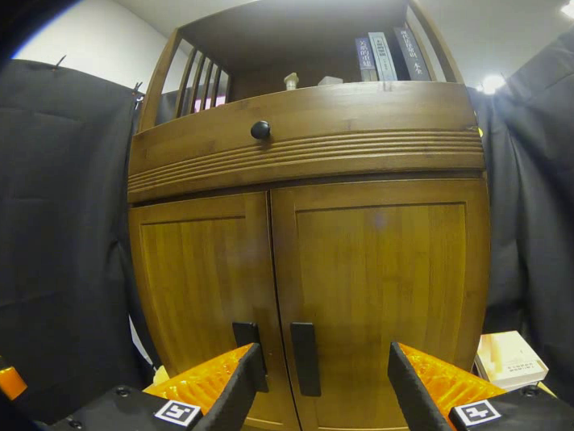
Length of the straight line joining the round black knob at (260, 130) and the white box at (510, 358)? about 0.770 m
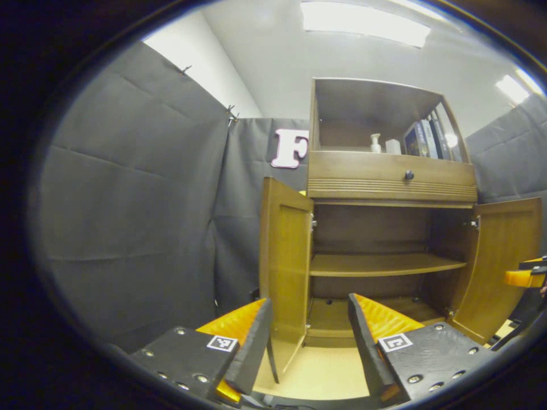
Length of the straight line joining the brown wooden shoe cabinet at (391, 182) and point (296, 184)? about 0.774 m
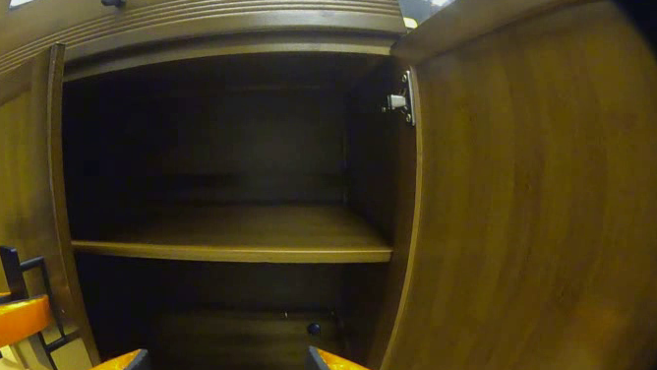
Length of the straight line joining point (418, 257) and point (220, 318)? about 0.518 m
